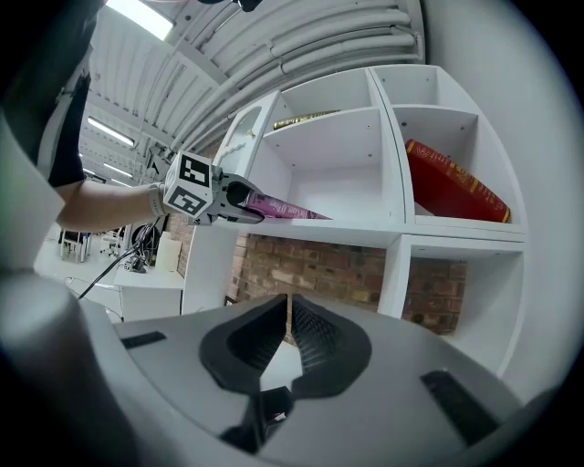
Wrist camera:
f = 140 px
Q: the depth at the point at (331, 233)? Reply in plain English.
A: The point at (331, 233) sits 31.2 centimeters from the camera.
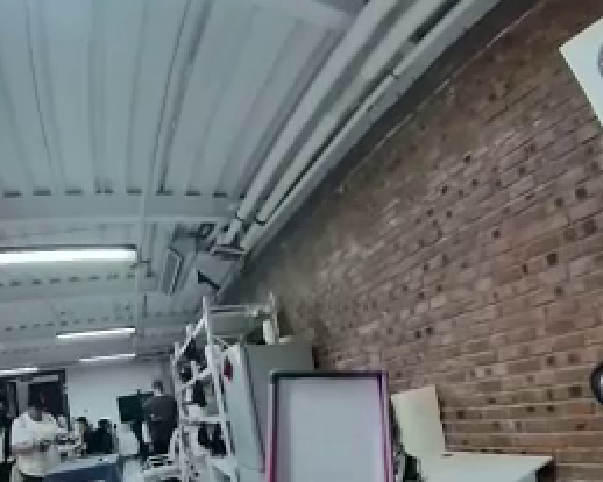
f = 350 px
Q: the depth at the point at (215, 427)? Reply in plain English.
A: The point at (215, 427) sits 255.2 centimeters from the camera.
